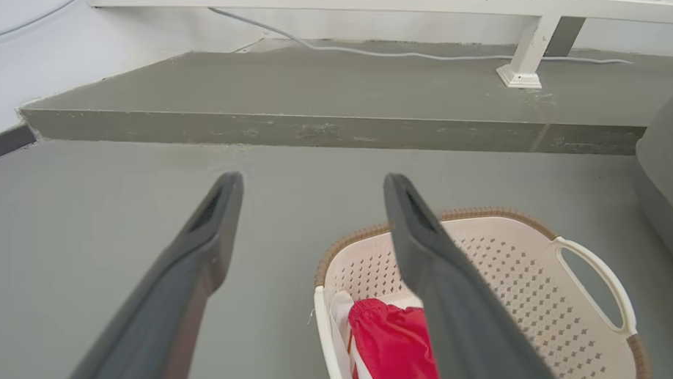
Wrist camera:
* **true distance the raised floor step near 331,129 to the basket near 536,279:** 407 millimetres
* **the basket near 536,279 distance from lens:** 458 millimetres
* **camera-to-raised floor step near 331,129 distance:** 689 millimetres
* **estimated depth of the spot at pixel 240,111:** 667 millimetres
* **3D distance between the spot at pixel 610,206 and the spot at pixel 667,377:** 289 millimetres
* **the spot at pixel 373,94 depth (from camera):** 731 millimetres
